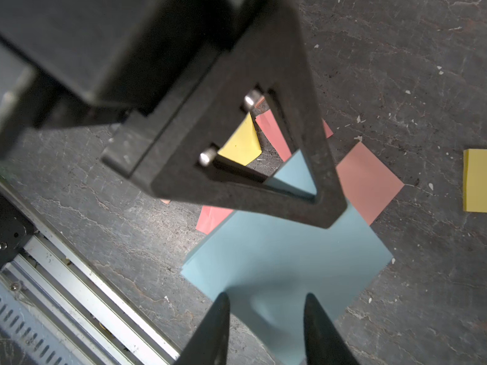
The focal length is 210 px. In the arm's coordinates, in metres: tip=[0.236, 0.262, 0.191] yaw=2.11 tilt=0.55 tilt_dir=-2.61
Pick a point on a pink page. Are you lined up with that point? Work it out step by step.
Pink page: pixel (371, 186)
Going straight down, the gripper lands at: (270, 295)
Offset right in the picture: about 0.131 m
Offset up in the picture: about 0.064 m
Picture right, in the arm's axes = (cos(yaw), sin(yaw)) = (cos(2.11), sin(2.11)) = (-0.513, 0.858)
Picture up, in the arm's axes = (-sin(yaw), cos(yaw)) = (-0.858, -0.513)
Move = offset right * picture right + offset up * picture up = 0.131 * (-0.513, 0.858) + 0.064 * (-0.858, -0.513) = (-0.122, 0.080) m
Goal = tip + move = (0.236, 0.262) + (-0.122, 0.080) = (0.114, 0.342) m
Distance to move = sqrt((-0.122)^2 + 0.080^2) = 0.146 m
Lined up (within 0.02 m)? 0.146 >= 0.02, so no
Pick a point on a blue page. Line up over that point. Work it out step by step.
Blue page: pixel (264, 258)
Going straight down, the gripper lands at: (270, 295)
Offset right in the picture: about -0.004 m
Offset up in the picture: about 0.017 m
Picture right, in the arm's axes = (cos(yaw), sin(yaw)) = (cos(2.11), sin(2.11)) = (-0.513, 0.858)
Picture up, in the arm's axes = (-sin(yaw), cos(yaw)) = (-0.858, -0.513)
Move = offset right * picture right + offset up * picture up = -0.004 * (-0.513, 0.858) + 0.017 * (-0.858, -0.513) = (-0.013, -0.012) m
Goal = tip + move = (0.236, 0.262) + (-0.013, -0.012) = (0.223, 0.250) m
Distance to move = sqrt((-0.013)^2 + (-0.012)^2) = 0.018 m
Lined up before the move (within 0.02 m)? 0.018 < 0.02, so yes
